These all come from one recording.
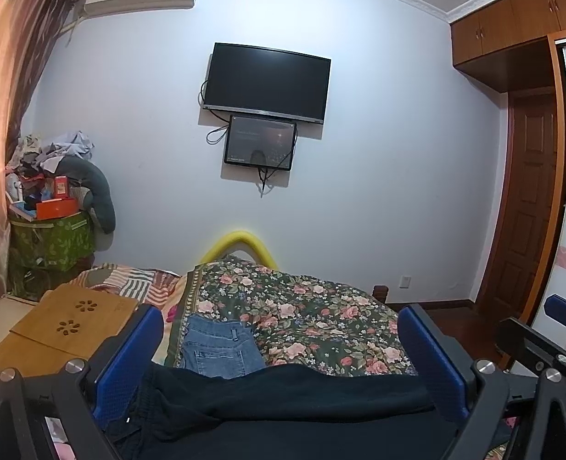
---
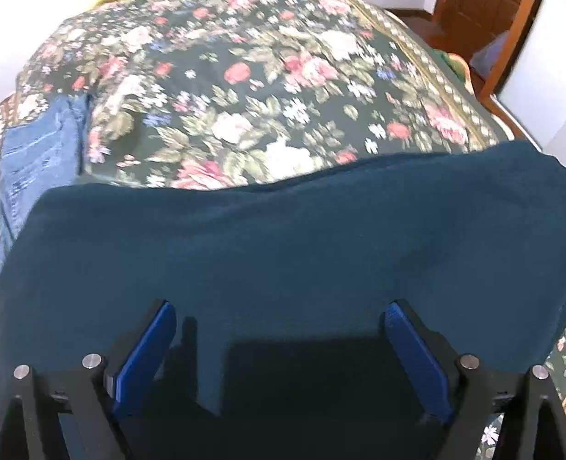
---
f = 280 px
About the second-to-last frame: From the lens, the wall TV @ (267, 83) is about 1.47m away.
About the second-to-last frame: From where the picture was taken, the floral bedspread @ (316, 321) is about 0.83m away.
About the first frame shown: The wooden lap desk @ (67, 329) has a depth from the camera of 0.58m.
